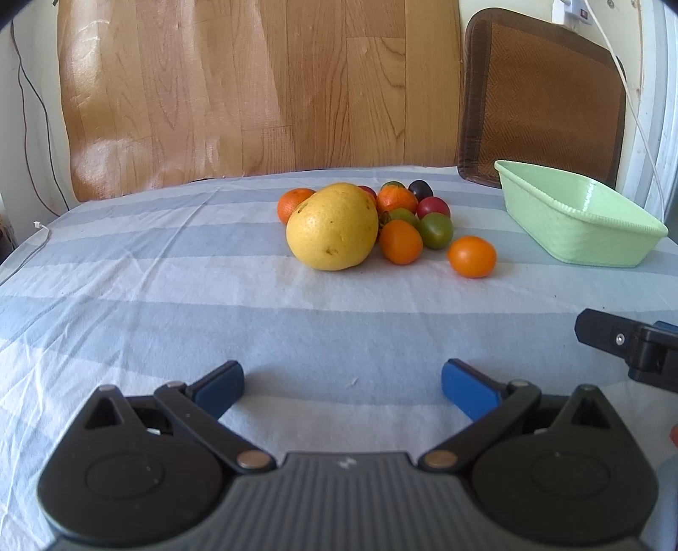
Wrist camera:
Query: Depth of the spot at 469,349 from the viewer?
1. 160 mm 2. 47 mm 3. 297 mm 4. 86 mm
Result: 1. 160 mm
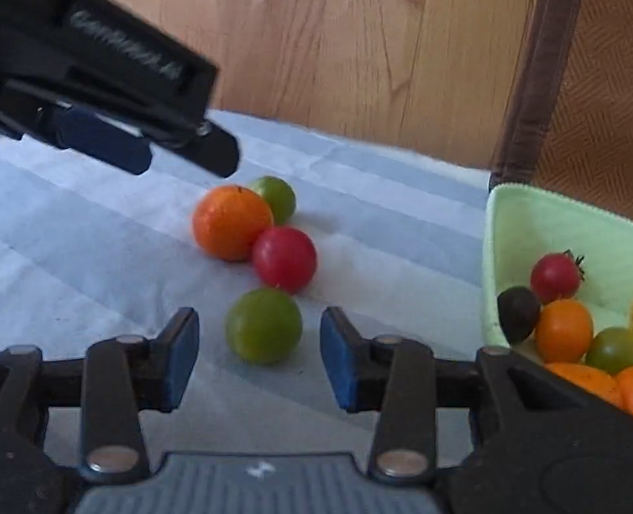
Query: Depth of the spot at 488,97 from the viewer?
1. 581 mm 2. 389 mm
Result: 2. 389 mm
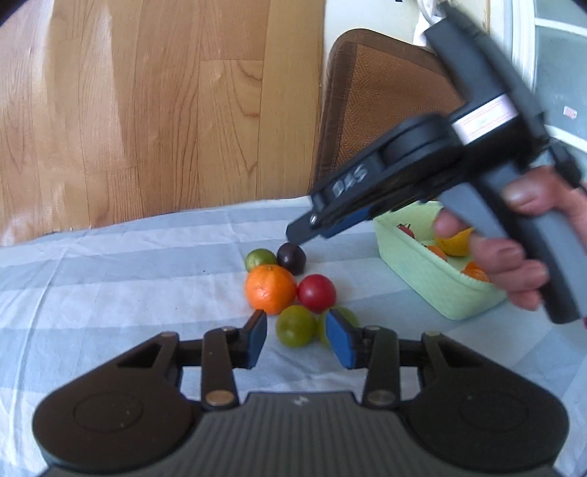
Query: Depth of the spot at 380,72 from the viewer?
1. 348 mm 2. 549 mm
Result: 1. 348 mm
